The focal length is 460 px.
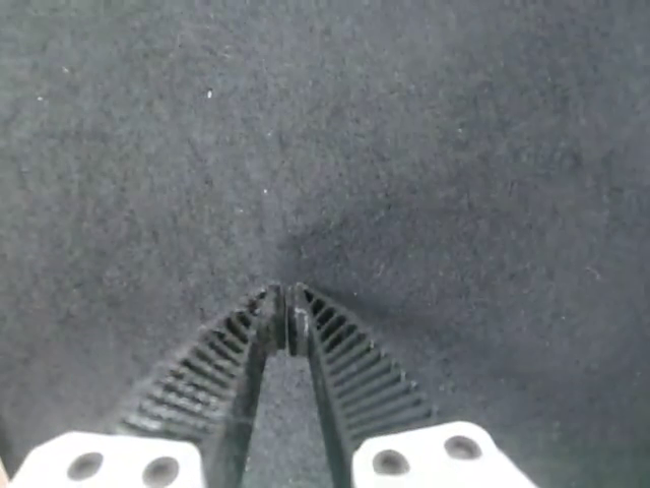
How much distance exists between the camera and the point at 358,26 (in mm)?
129

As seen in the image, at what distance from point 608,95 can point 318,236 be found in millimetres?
91

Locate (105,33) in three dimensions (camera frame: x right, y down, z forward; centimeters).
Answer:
(-5.9, -5.6, 12.8)

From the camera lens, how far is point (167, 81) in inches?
5.22

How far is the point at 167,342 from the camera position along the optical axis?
13.9 cm

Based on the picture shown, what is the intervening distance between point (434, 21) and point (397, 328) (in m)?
0.088

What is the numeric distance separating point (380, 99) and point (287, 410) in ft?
0.319

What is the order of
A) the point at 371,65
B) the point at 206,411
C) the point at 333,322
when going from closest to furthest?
the point at 206,411 < the point at 333,322 < the point at 371,65

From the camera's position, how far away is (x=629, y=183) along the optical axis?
0.131 metres

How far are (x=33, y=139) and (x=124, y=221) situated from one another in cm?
3.5

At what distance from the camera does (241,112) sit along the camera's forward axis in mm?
134

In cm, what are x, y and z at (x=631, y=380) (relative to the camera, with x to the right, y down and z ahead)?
(9.3, 4.3, 13.7)

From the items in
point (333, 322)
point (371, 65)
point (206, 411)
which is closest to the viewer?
point (206, 411)

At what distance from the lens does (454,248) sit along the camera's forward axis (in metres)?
0.135

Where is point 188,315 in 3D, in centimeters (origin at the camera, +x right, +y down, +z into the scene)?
(-3.9, 2.4, 13.9)

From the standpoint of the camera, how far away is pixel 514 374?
5.45 inches

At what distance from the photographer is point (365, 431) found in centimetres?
8.1

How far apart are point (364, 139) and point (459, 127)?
0.089 feet

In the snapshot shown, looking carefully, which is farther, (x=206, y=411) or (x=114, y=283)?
(x=114, y=283)

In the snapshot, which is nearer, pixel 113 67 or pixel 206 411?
pixel 206 411

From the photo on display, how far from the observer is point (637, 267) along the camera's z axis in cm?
13.4

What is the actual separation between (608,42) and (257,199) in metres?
0.108

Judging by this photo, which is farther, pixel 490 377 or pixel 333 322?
pixel 490 377
